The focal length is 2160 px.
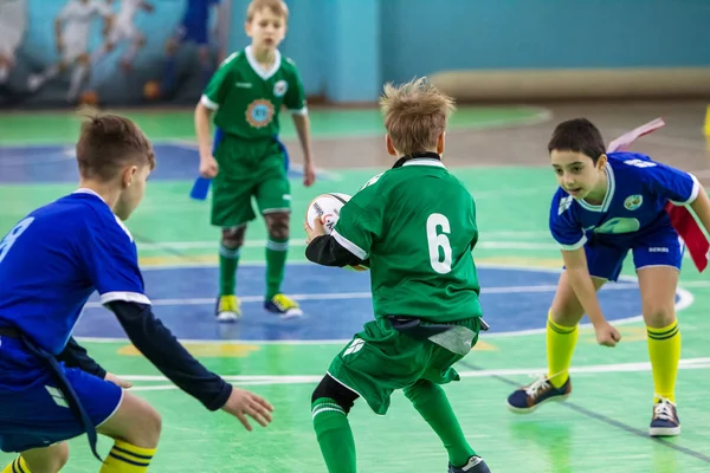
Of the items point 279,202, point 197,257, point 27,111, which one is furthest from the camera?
point 27,111

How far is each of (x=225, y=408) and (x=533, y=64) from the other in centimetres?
4074

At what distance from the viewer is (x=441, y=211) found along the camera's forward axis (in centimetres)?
736

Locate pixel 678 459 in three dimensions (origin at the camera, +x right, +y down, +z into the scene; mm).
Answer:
(1299, 895, 8668)

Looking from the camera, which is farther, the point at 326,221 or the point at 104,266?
the point at 326,221

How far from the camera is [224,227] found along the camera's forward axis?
45.6 feet

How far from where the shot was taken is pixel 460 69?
152 feet

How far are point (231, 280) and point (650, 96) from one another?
3228 centimetres

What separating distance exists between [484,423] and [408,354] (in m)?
2.41

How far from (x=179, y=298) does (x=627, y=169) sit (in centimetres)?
582

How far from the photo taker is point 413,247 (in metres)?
7.31

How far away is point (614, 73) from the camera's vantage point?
4479 centimetres

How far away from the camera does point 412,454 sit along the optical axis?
8918 mm

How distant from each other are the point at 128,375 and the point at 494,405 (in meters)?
2.12

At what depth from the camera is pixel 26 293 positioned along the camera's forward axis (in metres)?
6.31

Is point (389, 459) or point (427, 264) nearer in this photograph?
point (427, 264)

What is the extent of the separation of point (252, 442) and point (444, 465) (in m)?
0.98

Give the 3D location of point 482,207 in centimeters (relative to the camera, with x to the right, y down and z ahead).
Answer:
(124, -28, 2105)

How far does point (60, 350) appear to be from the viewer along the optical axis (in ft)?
21.4

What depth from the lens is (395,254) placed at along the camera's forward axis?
7373mm

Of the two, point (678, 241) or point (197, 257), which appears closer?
point (678, 241)

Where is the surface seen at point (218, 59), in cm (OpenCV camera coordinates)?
(-282, -365, 4449)

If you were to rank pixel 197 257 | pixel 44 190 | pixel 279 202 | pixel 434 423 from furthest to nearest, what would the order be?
1. pixel 44 190
2. pixel 197 257
3. pixel 279 202
4. pixel 434 423
